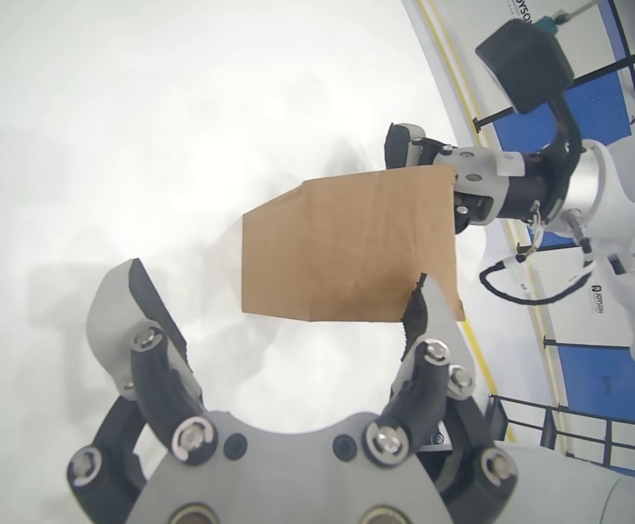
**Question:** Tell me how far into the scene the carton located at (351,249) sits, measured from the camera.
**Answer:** about 129 mm

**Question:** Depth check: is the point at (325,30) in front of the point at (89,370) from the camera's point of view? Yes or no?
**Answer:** no

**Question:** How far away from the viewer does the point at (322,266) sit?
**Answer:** about 130 mm

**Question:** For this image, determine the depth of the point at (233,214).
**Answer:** about 194 mm

